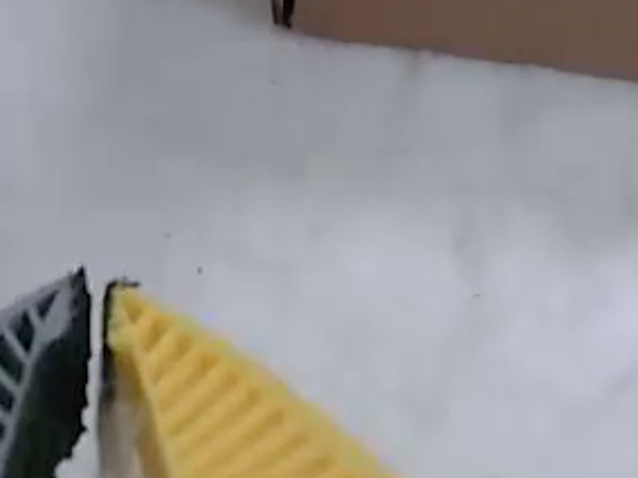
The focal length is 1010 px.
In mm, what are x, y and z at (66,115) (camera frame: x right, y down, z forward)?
(-46, -22, 181)

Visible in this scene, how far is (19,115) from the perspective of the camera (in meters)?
0.180

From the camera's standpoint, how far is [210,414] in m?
0.110

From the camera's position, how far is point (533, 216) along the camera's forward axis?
183 mm

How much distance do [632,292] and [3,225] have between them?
10.6cm

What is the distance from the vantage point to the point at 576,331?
0.574 ft

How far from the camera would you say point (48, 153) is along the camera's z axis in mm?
177

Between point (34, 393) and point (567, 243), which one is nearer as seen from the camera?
point (34, 393)

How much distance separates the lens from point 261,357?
16.7 cm

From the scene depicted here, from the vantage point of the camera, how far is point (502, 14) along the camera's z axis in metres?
0.177

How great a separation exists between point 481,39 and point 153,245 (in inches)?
2.71

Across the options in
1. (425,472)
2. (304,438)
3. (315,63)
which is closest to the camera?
(304,438)

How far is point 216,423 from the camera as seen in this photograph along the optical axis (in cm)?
10.8

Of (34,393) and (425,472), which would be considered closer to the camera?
(34,393)

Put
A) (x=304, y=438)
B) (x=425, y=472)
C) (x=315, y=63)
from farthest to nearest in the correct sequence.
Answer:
(x=315, y=63), (x=425, y=472), (x=304, y=438)

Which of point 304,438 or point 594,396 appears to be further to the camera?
point 594,396

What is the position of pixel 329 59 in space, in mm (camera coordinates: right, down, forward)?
(2, -34, 191)

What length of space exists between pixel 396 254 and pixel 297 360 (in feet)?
0.084

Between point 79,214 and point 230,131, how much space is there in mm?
31

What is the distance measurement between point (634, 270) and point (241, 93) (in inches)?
2.89

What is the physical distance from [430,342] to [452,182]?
0.098 feet

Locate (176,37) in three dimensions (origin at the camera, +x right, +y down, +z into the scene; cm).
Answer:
(-2.7, -3.9, 19.0)

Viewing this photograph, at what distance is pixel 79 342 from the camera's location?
12.5 cm
